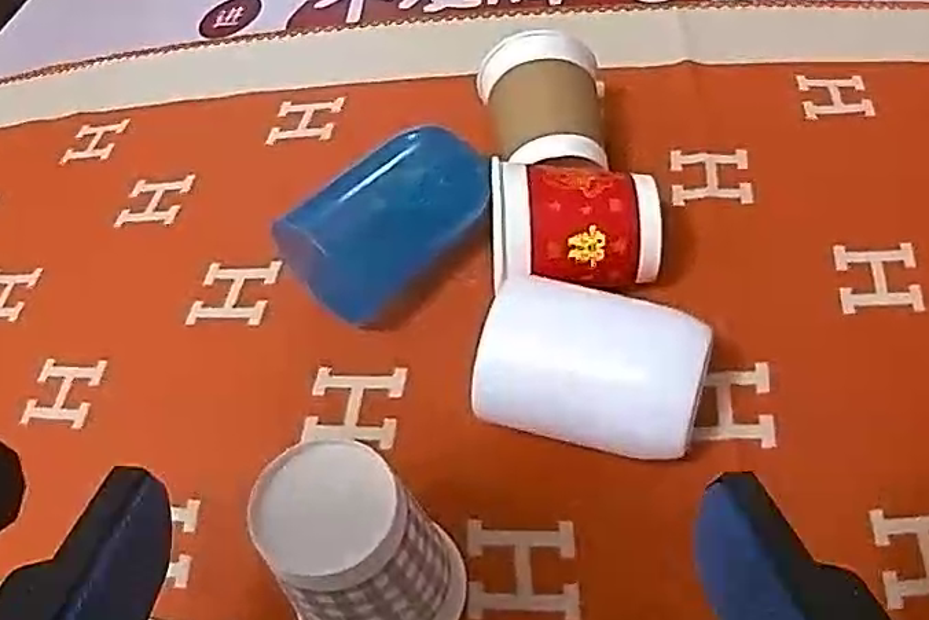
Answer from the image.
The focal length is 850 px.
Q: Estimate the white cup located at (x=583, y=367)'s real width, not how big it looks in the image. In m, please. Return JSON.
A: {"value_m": 0.066}
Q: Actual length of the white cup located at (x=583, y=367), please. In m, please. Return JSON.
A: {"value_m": 0.095}
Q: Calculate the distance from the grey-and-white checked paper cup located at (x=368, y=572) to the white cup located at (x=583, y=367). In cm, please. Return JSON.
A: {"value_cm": 12.5}
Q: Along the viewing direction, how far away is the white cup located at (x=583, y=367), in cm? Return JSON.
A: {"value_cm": 34.2}
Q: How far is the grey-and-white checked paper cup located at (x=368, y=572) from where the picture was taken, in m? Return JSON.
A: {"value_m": 0.274}
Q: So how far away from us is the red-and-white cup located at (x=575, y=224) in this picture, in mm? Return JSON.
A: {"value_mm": 391}
